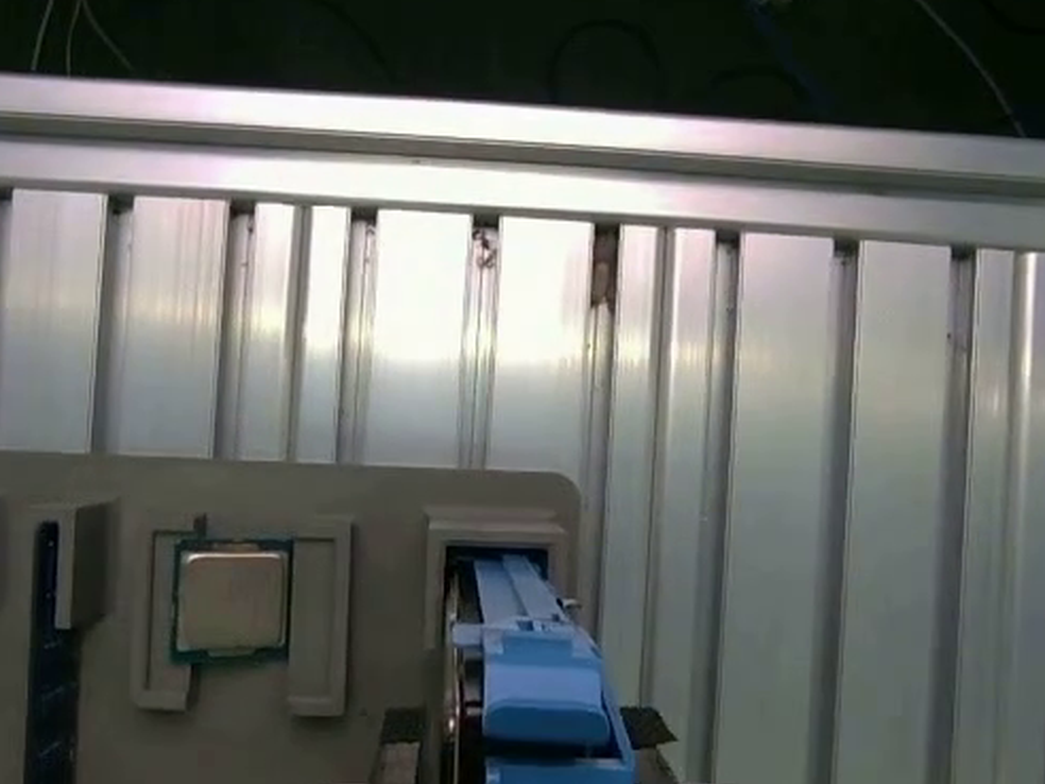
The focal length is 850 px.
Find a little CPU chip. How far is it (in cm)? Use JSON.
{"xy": [230, 581], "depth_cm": 25.5}
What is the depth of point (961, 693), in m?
0.278
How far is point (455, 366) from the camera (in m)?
0.277
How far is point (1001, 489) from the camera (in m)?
0.280
